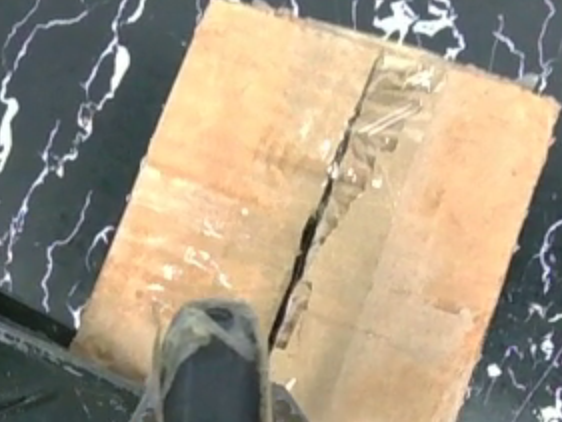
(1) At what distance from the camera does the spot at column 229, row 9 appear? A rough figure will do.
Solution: 23 cm
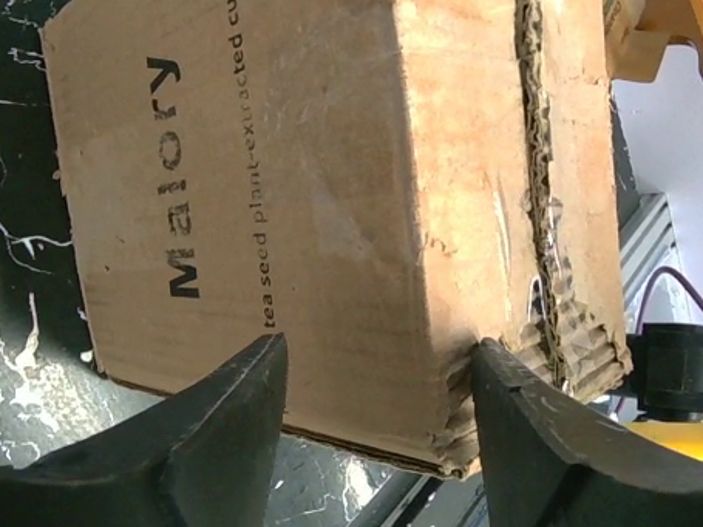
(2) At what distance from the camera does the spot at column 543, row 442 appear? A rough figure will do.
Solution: 8 cm
